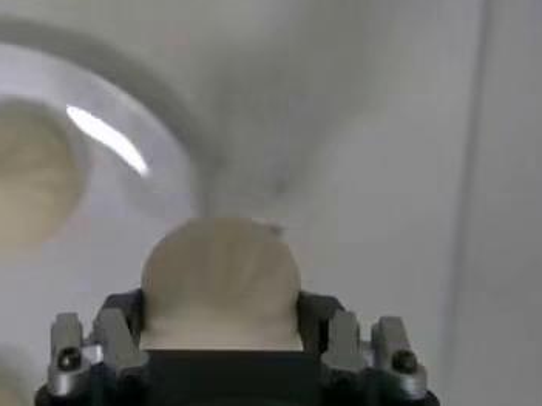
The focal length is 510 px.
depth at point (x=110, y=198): 13.4 in
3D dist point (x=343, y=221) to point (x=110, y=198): 7.5 in
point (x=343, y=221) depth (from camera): 16.8 in
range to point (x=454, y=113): 18.1 in
